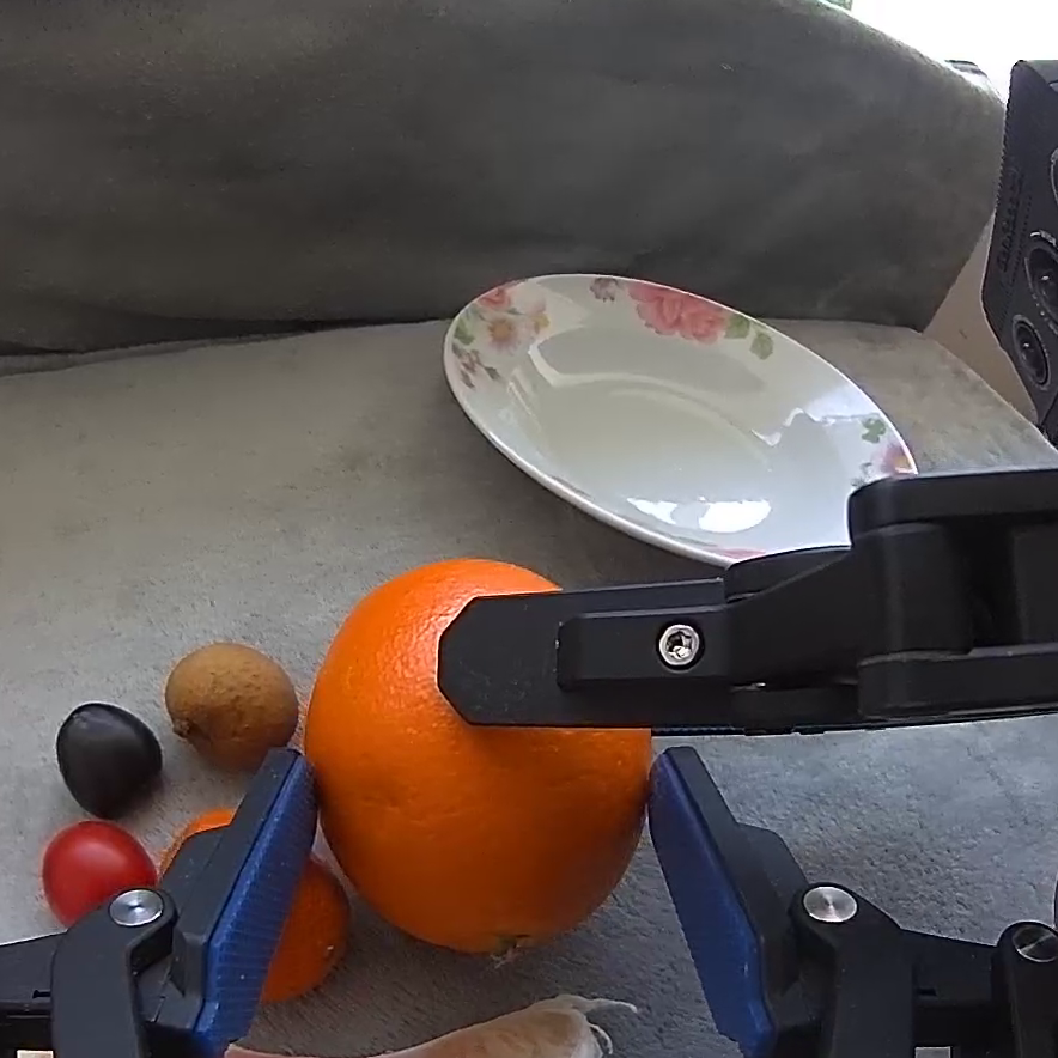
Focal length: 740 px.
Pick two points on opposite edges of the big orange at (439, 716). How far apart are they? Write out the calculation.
Actual size ≈ 6.9 cm
Edges: (364, 596), (574, 928)
Size in pixels = √((574 - 364)² + (928 - 596)²) = 393 px
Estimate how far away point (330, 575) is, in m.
0.20
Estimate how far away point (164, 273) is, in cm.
24.9
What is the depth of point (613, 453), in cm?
25.7
